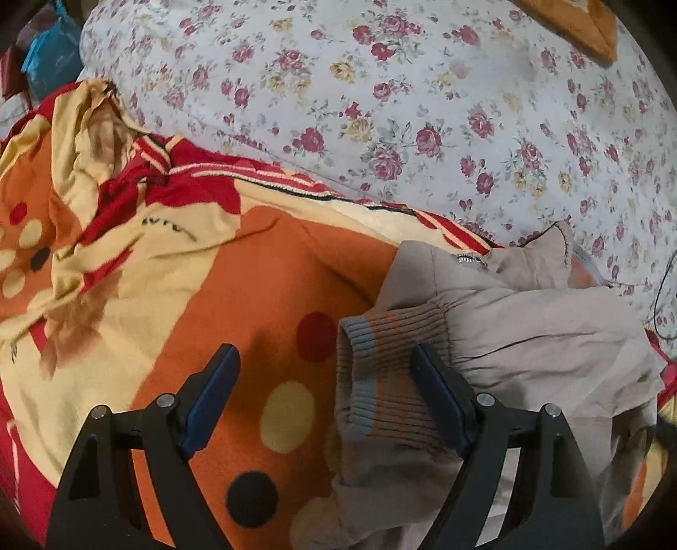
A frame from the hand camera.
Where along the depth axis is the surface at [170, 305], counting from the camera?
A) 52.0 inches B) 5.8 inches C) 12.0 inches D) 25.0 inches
B

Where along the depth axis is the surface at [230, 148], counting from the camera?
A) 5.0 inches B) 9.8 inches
B

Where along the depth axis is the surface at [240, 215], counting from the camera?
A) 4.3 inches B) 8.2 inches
B

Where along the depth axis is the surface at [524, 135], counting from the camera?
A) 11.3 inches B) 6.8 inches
B

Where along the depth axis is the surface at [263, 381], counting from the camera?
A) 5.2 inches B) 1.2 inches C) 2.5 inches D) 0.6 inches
A

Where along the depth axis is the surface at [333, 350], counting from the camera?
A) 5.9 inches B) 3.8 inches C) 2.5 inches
A

